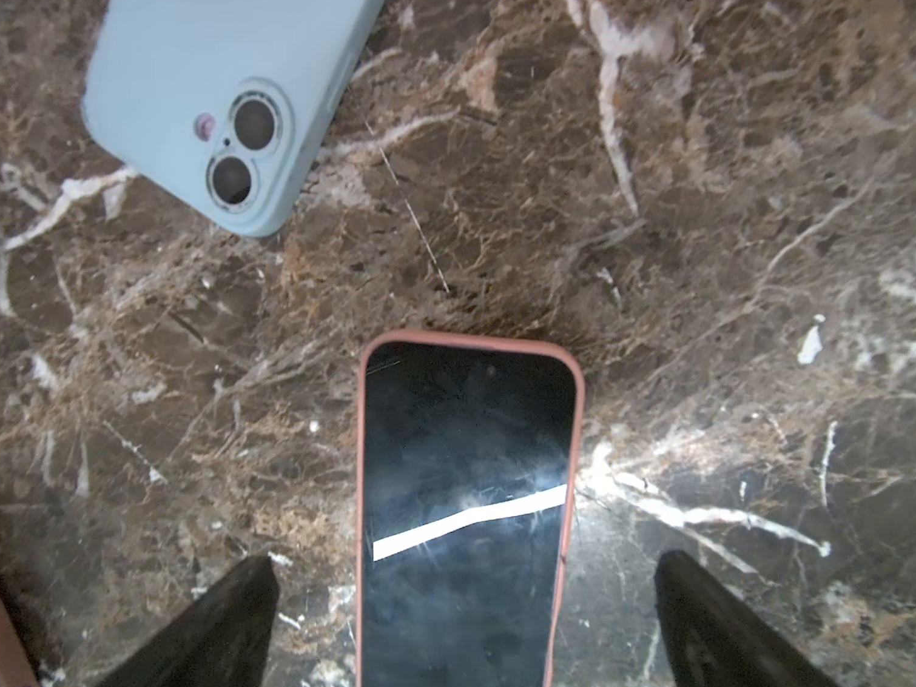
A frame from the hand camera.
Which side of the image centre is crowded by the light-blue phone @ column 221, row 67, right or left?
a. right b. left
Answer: b.
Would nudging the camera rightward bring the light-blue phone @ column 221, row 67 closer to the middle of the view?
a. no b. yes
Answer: a.
